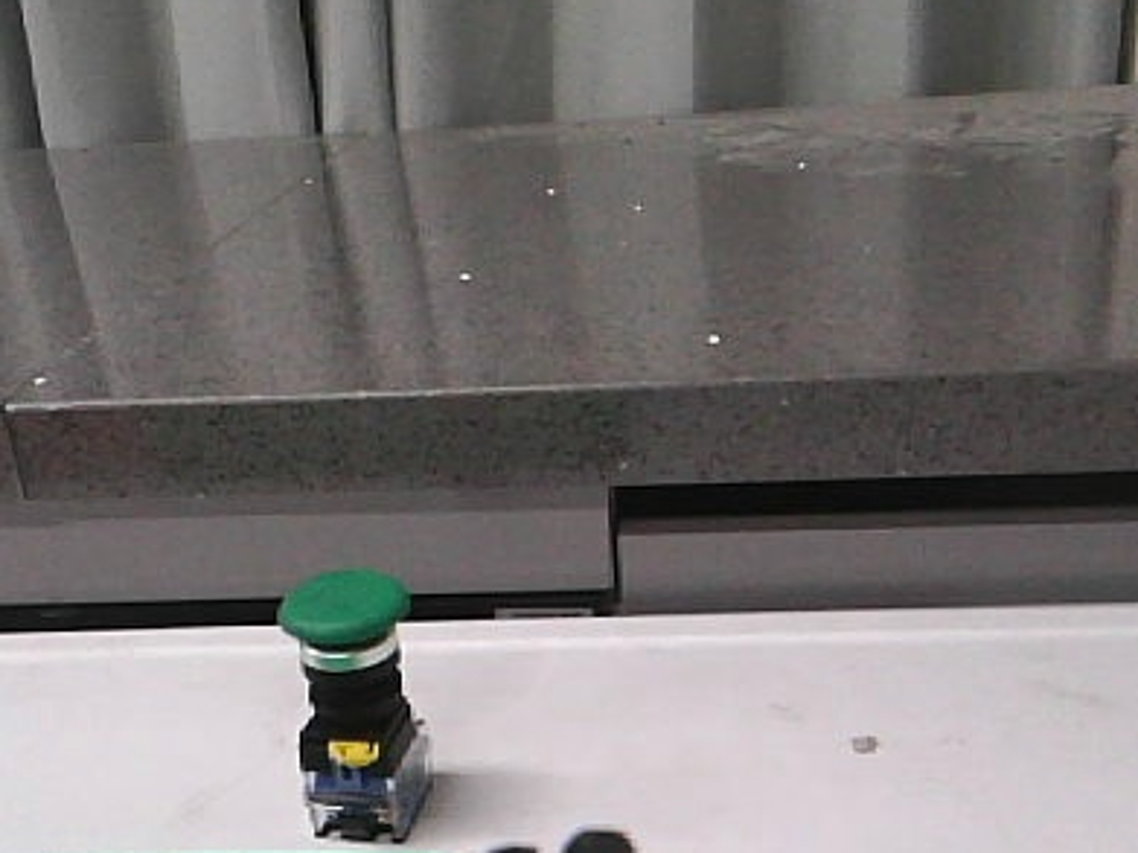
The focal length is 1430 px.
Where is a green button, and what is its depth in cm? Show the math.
Pixel: (341, 606)
Endpoints: (280, 608), (406, 608)
Size in the image = 406 − 280 = 126 px
Physical size ≈ 3.7 cm
Depth = focal length × physical size / size in the image = 1430 × 3.7 / 126 = 42.0 cm
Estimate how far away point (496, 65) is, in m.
0.997
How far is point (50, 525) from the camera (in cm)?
56.5
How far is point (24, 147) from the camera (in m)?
1.052
